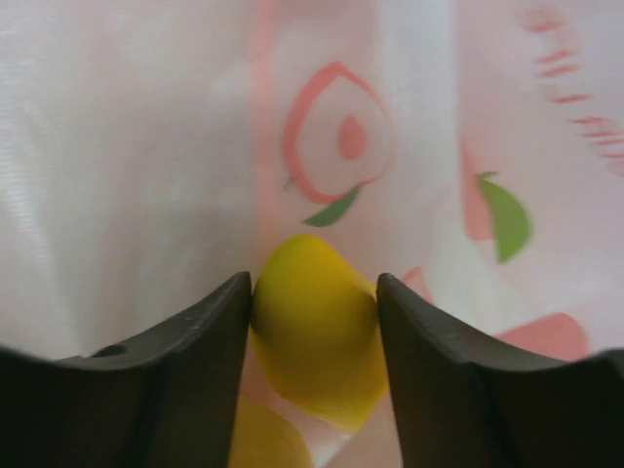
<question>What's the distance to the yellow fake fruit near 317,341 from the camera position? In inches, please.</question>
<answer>5.2 inches</answer>
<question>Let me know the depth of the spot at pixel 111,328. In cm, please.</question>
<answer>14.3 centimeters</answer>
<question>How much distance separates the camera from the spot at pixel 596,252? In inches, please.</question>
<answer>10.6 inches</answer>
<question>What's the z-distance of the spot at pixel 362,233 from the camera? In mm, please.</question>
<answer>197 millimeters</answer>
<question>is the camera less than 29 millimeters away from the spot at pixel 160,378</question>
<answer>Nope</answer>
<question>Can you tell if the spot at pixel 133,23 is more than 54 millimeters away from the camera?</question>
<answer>Yep</answer>
